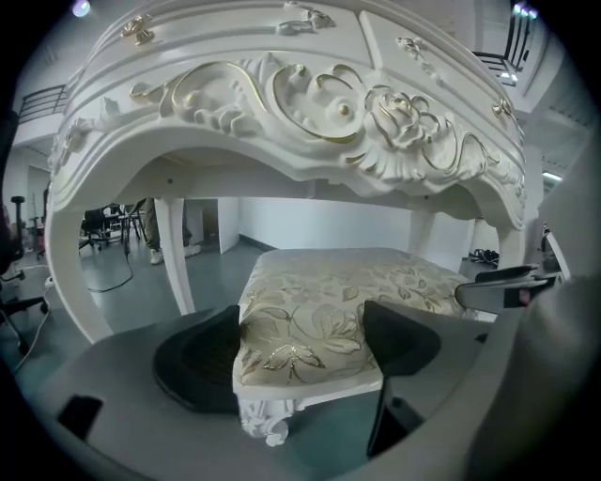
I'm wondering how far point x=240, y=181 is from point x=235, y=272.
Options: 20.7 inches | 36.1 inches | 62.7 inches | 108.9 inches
36.1 inches
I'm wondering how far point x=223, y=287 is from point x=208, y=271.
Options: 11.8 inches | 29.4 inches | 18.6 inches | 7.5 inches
11.8 inches
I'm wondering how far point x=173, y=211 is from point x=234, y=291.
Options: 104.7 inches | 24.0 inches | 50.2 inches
24.0 inches
